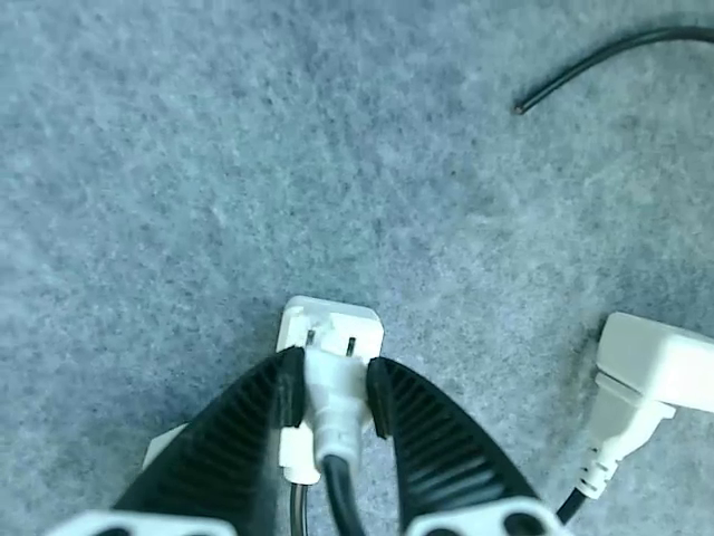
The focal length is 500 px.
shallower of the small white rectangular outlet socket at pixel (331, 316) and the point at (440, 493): The point at (440, 493)
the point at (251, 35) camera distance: 140 mm
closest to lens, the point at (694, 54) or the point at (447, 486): The point at (447, 486)
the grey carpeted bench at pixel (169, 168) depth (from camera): 144 mm
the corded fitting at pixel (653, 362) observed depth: 146 mm
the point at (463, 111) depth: 152 mm
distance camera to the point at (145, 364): 153 mm
